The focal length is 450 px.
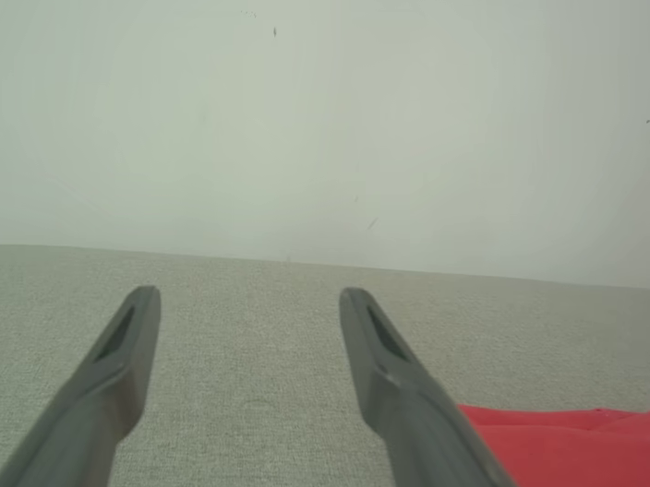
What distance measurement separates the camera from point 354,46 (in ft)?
2.073

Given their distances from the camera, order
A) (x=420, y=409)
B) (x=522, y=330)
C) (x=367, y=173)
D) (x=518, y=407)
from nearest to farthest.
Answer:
1. (x=420, y=409)
2. (x=518, y=407)
3. (x=522, y=330)
4. (x=367, y=173)

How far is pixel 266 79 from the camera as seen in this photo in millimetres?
619

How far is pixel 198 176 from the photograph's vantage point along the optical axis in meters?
0.640

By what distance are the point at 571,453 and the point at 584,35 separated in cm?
62.8

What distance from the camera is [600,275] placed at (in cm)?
85.8

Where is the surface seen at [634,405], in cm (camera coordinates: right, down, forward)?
(23.1, 12.2, 36.3)

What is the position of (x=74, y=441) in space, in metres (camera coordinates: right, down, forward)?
(-0.038, 0.031, 0.060)

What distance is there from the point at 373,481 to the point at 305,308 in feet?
0.589

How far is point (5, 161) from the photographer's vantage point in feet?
1.854

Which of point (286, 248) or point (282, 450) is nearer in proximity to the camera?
point (282, 450)

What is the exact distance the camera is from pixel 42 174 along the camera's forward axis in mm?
585

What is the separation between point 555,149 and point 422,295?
16.16 inches

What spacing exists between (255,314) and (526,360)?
227 mm

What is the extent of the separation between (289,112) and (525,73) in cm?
33.4

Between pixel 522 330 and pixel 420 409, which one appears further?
pixel 522 330

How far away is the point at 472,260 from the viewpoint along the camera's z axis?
2.597 feet

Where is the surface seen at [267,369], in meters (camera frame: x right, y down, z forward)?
(-0.040, 0.090, 0.312)

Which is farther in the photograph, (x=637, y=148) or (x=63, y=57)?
(x=637, y=148)

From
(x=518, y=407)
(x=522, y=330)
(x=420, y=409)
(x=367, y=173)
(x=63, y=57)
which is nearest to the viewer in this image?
(x=420, y=409)

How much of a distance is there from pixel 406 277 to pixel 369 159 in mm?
229

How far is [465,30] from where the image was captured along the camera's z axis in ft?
2.162

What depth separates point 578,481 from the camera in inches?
9.78
